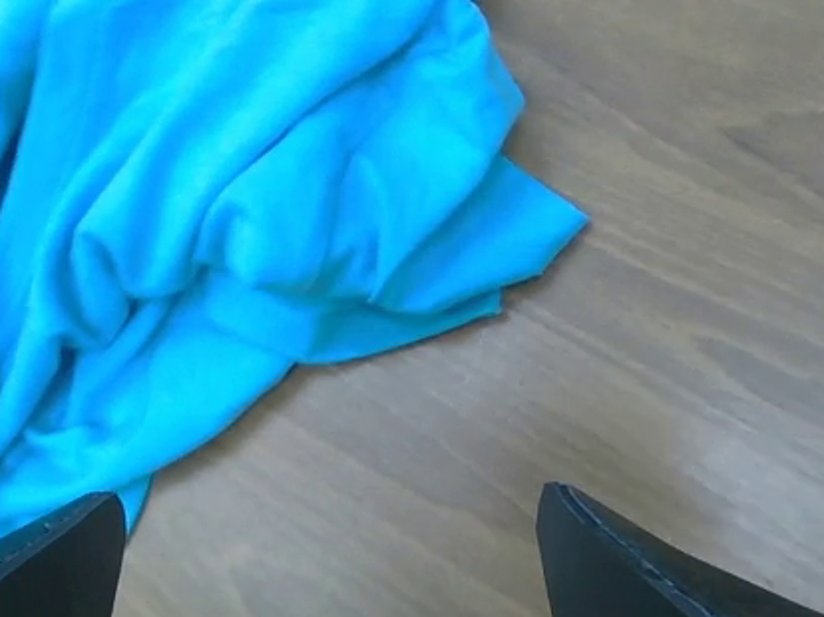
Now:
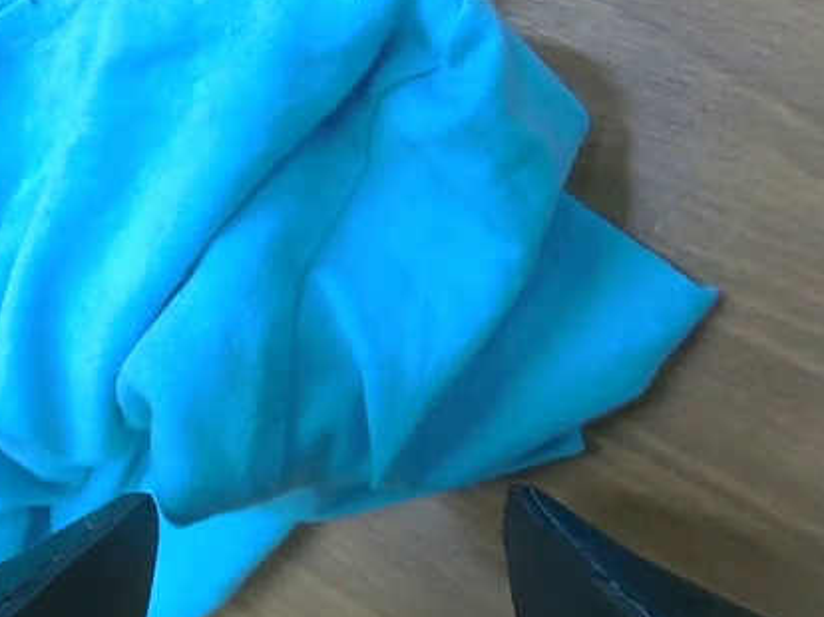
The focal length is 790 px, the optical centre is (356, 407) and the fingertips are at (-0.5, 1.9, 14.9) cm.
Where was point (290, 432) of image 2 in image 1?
[329, 247]
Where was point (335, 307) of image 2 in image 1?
[368, 176]
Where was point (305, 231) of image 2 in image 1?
[353, 131]
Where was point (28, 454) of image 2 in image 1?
[104, 279]
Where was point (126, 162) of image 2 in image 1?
[253, 65]
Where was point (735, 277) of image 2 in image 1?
[597, 213]
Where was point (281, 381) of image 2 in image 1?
[327, 216]
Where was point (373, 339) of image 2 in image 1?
[389, 197]
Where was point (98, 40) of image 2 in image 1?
out of view
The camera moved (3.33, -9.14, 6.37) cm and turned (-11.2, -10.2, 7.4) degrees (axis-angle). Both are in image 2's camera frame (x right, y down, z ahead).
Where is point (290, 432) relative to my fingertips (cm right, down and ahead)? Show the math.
In image 1: (329, 247)
Lens distortion: small
Corrected for the turn = (329, 247) rotated by (11.2, 10.2, -7.4) degrees = (441, 71)
Parallax in y = 71 − 432 = -361 px
Pixels from centre = 71 − 407 = -336 px
Depth = (focal length × move down − pixels from centre × move ahead) ÷ parallax = (790 × (-9.14) − (-336) × 6.37) ÷ (-361) = (-7220.6 − (-2140.32)) ÷ (-361) = -5080.28 ÷ (-361) = 14.1 cm
Right of the camera = (x − centre x) × depth ÷ focal length = (290 − 356) × 14.1 ÷ 790 = -1.2 cm
Down from the camera = (y − centre y) × depth ÷ focal length = (432 − 407) × 14.1 ÷ 790 = 0.4 cm
From the fingertips = (right, down, depth) − fingertips = (-1.2, 0.4, 14.1) − (-0.5, 1.9, 14.9) = (-0.7, -1.5, -0.8) cm
Between the fingers? maybe
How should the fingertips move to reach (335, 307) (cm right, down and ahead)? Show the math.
In image 1: (368, 176)
Lens distortion: small
Corrected for the turn = (368, 176) rotated by (11.2, 10.2, -7.4) degrees = (474, -19)
Parallax in y = -19 − 307 = -326 px
Pixels from centre = -19 − 407 = -426 px
Depth = (focal length × move down − pixels from centre × move ahead) ÷ parallax = (790 × (-9.14) − (-426) × 6.37) ÷ (-326) = (-7220.6 − (-2713.62)) ÷ (-326) = -4506.98 ÷ (-326) = 13.8 cm
Right of the camera = (x − centre x) × depth ÷ focal length = (335 − 356) × 13.8 ÷ 790 = -0.4 cm
Down from the camera = (y − centre y) × depth ÷ focal length = (307 − 407) × 13.8 ÷ 790 = -1.7 cm
From the fingertips = (right, down, depth) − fingertips = (-0.4, -1.7, 13.8) − (-0.5, 1.9, 14.9) = (0.1, -3.6, -1.1) cm
Between the fingers? no
